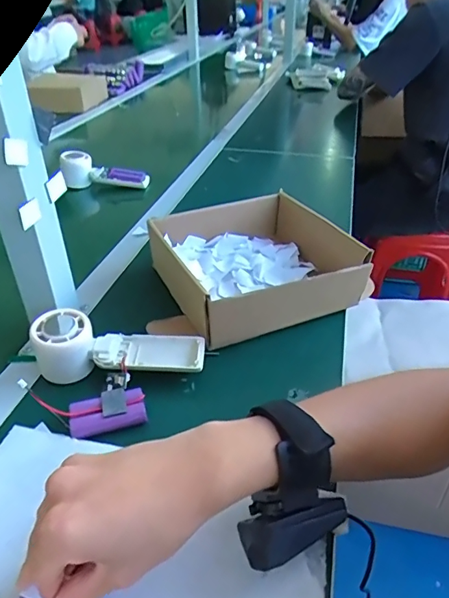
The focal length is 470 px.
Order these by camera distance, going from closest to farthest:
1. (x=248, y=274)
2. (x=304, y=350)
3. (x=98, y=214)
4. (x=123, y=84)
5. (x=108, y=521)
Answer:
(x=108, y=521)
(x=304, y=350)
(x=248, y=274)
(x=98, y=214)
(x=123, y=84)

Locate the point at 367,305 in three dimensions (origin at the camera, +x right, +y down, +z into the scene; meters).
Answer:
(0.385, 0.017, 1.253)

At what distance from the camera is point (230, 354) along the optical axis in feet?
1.634

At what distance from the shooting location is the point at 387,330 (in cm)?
117.8

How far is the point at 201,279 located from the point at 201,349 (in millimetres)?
141

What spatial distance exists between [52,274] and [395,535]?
3.128 feet

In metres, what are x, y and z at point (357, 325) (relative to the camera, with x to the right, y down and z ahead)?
(0.335, 0.068, 1.172)

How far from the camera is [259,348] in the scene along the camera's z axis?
50.9 centimetres

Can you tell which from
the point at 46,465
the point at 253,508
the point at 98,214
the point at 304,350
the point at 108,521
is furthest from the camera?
the point at 98,214

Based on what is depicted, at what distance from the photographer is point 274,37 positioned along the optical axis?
2.570 m

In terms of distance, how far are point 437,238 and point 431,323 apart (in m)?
0.326

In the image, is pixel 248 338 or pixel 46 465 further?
pixel 248 338

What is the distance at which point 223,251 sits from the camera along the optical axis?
2.026 ft

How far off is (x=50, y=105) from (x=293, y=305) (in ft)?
3.752

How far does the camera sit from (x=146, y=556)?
0.807 ft

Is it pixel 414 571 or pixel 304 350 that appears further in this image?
pixel 414 571

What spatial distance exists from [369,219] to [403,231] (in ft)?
0.355

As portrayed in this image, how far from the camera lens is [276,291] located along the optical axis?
0.486 metres

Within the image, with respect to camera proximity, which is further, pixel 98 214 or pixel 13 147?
pixel 98 214

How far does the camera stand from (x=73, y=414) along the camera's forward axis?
409mm

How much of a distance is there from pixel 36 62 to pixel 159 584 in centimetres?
165.4

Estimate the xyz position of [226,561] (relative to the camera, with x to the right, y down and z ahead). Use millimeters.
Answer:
(1, 179, 317)

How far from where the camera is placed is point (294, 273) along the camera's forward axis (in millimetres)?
593
